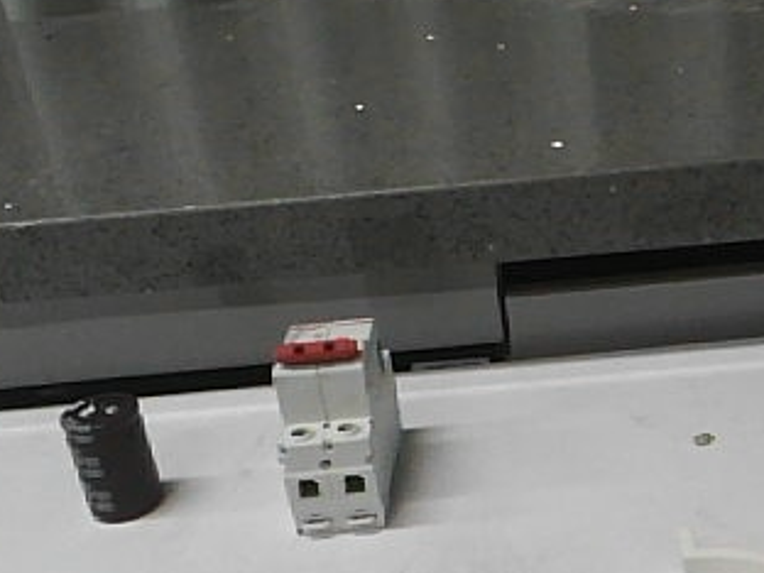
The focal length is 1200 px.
What's the distance from my viewpoint to the small black cylinder at (113,459)? Roughly is fine. Say it as you would aloud.
Forty-eight centimetres.
Compute the real length of the small black cylinder at (113,459). Roughly is fine. Say it as you would aloud.
Five centimetres.
